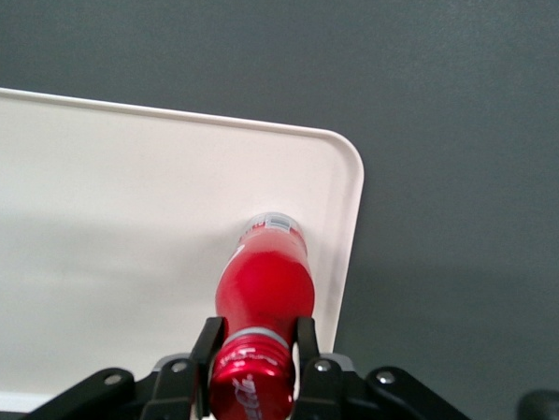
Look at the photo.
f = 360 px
From where the camera sits, does the spot at [203, 308] lie nearer than the coke bottle seen at [260, 302]? Return a boolean.
=> False
How far away from the viewer does the spot at [518, 320] sit? Roughly is fine.
=> 32 centimetres.
how far is the coke bottle seen at [260, 302] from the spot at [518, 320] in real life
Roughly is fine.
=> 28 centimetres.
Is distance camera to the spot at [135, 30] smaller than 20 centimetres? Return a boolean.
=> False
